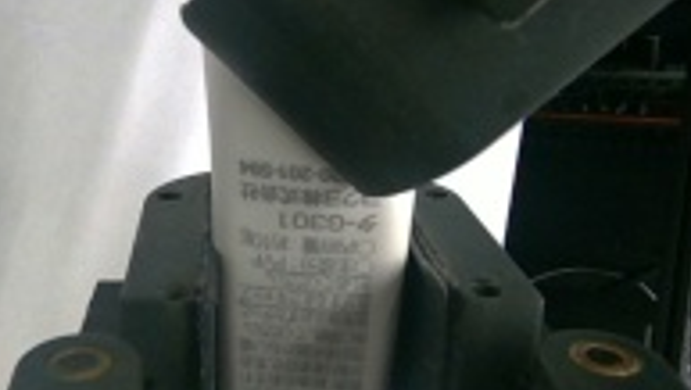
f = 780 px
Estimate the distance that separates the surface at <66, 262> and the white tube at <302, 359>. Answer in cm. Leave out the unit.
6.1
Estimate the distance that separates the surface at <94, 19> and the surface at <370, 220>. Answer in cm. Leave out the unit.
7.4
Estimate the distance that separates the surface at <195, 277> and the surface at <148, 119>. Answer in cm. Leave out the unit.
7.4
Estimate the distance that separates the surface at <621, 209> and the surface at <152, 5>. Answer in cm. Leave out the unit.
195.7
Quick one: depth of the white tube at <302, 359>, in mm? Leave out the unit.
87
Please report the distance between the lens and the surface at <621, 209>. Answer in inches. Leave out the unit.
77.8
